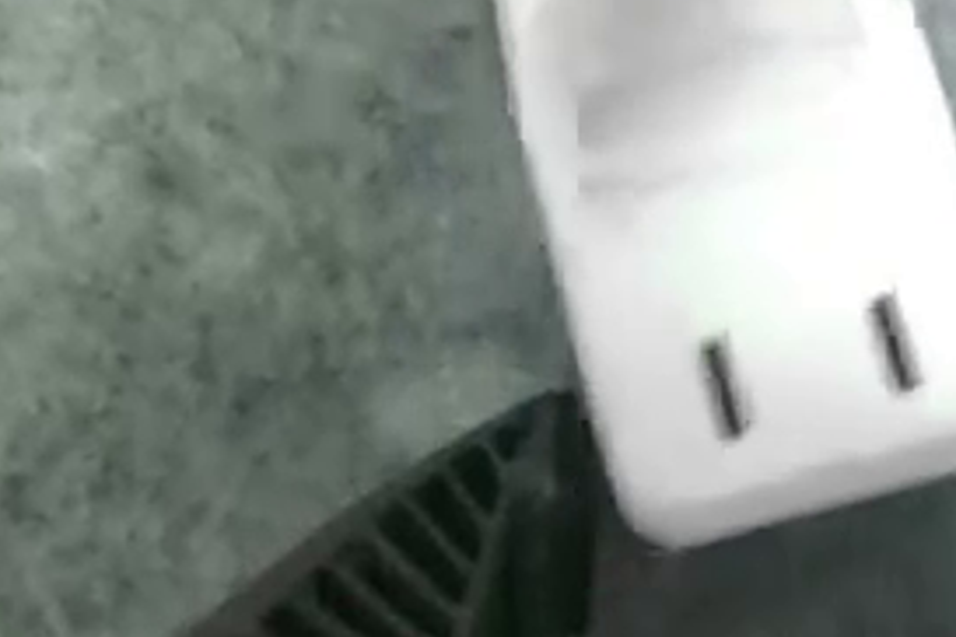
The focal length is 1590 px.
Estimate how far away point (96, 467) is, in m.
0.12
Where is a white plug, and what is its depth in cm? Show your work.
Pixel: (772, 250)
Endpoints: (545, 218), (942, 104)
Size in the image = sqrt((942 - 545)^2 + (218 - 104)^2) = 413 px
Real size: about 3.0 cm
Distance from the camera = focal length * real size / size in the image = 1590 * 3.0 / 413 = 11.5 cm
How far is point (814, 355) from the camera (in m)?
0.11
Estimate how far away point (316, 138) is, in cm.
13.0
